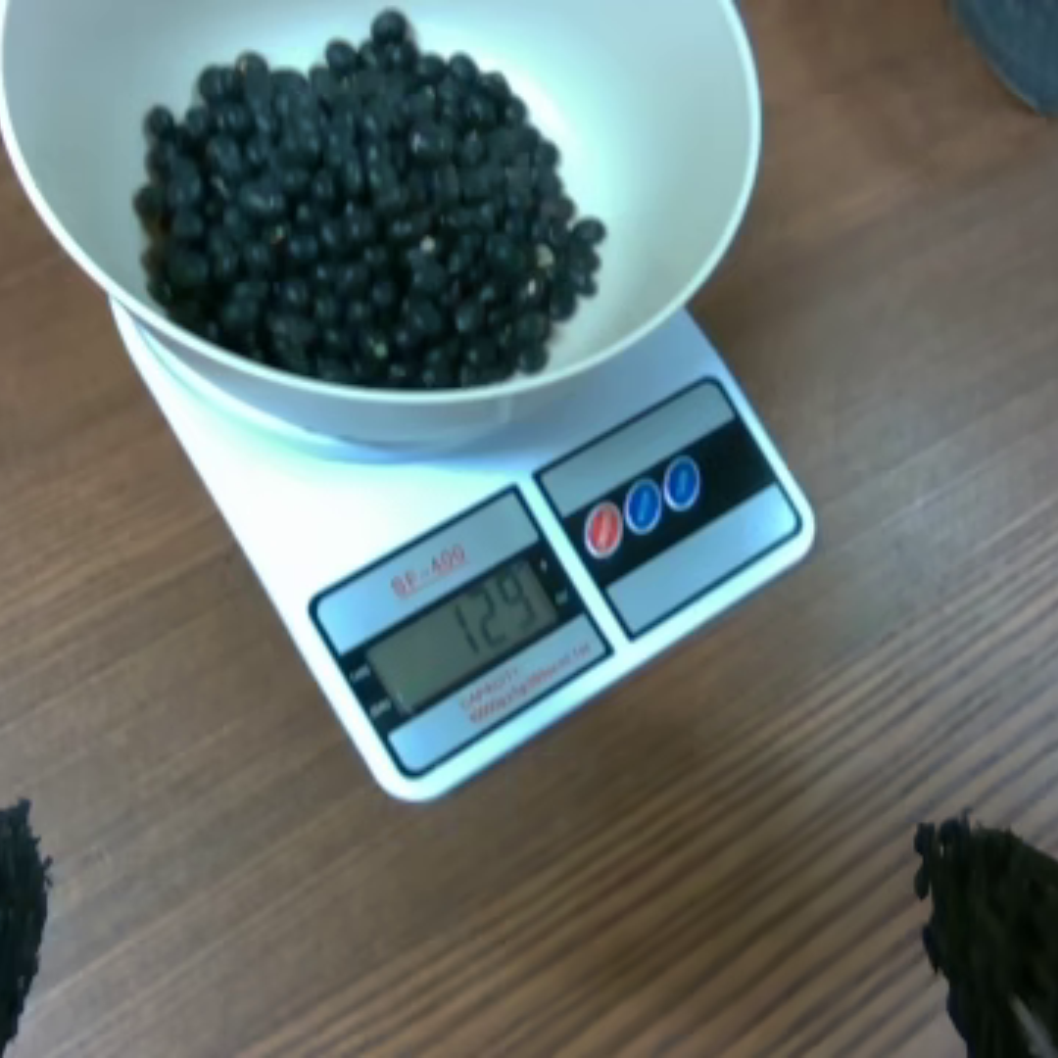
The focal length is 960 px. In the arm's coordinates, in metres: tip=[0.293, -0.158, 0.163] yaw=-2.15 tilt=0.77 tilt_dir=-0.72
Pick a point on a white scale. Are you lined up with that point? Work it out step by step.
White scale: pixel (483, 624)
Where the gripper would land if it went straight down: (419, 843)
Error right in the image: about 0.015 m
Error up in the image: about 0.058 m
Image right, in the arm's axes = (cos(yaw), sin(yaw)) = (cos(-2.15), sin(-2.15)) = (-0.547, -0.837)
Image up, in the arm's axes = (-sin(yaw), cos(yaw)) = (0.837, -0.547)
Move = error right * image right + error up * image up = 0.015 * (-0.547, -0.837) + 0.058 * (0.837, -0.547) = (0.040, -0.044) m
New position = tip + move = (0.293, -0.158) + (0.040, -0.044) = (0.333, -0.202) m
Distance to move = sqrt(0.040^2 + (-0.044)^2) = 0.059 m
Lined up (within 0.02 m)? 0.059 >= 0.02, so no
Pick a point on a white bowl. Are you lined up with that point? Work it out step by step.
White bowl: pixel (700, 195)
Where the gripper would land if it went straight down: (419, 843)
Error right in the image: about 0.058 m
Error up in the image: about 0.150 m
Image right, in the arm's axes = (cos(yaw), sin(yaw)) = (cos(-2.15), sin(-2.15)) = (-0.547, -0.837)
Image up, in the arm's axes = (-sin(yaw), cos(yaw)) = (0.837, -0.547)
Move = error right * image right + error up * image up = 0.058 * (-0.547, -0.837) + 0.150 * (0.837, -0.547) = (0.094, -0.131) m
New position = tip + move = (0.293, -0.158) + (0.094, -0.131) = (0.387, -0.289) m
Distance to move = sqrt(0.094^2 + (-0.131)^2) = 0.161 m
Lined up (within 0.02 m)? 0.161 >= 0.02, so no
